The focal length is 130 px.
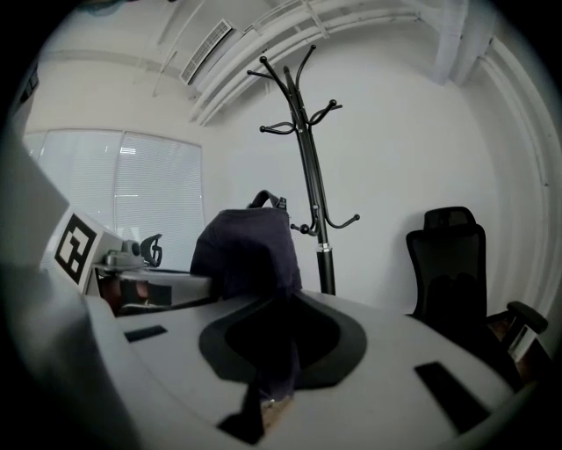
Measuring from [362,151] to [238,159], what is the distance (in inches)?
53.83

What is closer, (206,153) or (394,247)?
(394,247)

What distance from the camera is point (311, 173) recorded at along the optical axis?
0.372 m

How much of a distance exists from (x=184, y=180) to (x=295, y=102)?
1728 mm

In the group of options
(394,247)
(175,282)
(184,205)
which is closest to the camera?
(175,282)

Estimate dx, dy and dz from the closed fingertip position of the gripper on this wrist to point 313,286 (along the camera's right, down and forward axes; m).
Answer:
(0.270, 0.522, 1.010)

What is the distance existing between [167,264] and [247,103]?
2307 mm

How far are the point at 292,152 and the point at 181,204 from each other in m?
1.450

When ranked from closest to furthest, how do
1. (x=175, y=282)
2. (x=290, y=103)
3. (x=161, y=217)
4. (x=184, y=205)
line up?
(x=175, y=282) < (x=290, y=103) < (x=161, y=217) < (x=184, y=205)

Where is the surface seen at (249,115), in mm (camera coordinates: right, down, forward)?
(-436, -1378, 1394)

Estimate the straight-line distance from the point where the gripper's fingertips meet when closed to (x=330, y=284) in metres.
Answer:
0.340

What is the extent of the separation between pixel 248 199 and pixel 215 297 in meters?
1.416

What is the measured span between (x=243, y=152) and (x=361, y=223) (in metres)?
1.474

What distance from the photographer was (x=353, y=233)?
0.893 meters

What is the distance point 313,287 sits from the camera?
1117 mm

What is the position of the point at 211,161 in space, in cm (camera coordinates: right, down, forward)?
(-107.1, -91.5, 170.7)

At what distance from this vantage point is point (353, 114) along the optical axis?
77.6cm

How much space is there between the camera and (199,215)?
5.143 feet

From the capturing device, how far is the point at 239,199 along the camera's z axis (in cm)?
153.3

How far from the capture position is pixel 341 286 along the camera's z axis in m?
0.968

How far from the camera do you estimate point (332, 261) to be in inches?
14.86

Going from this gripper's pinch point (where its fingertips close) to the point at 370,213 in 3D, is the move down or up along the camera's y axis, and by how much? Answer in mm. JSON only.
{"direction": "up", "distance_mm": 123}

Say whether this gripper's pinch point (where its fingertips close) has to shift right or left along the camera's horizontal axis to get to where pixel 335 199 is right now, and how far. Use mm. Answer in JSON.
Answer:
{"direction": "right", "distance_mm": 389}

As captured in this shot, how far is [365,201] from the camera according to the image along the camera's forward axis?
824 millimetres

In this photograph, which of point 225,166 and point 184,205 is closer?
point 184,205

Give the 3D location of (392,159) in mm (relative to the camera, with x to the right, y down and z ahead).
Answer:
(725, -425, 684)

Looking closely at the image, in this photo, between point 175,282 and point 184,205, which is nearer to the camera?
point 175,282
